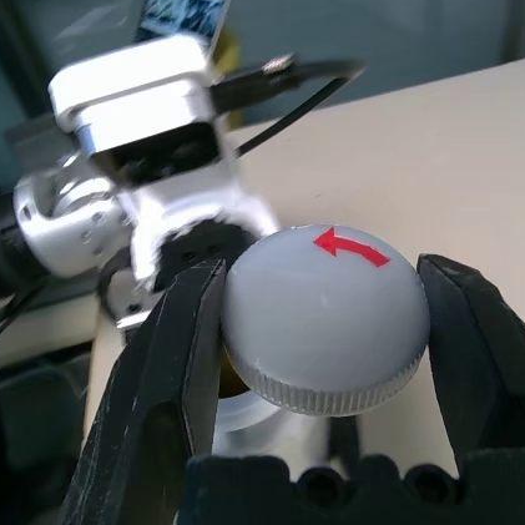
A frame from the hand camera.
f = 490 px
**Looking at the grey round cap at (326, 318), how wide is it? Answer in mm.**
47

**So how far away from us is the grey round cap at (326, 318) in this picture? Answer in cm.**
10.8

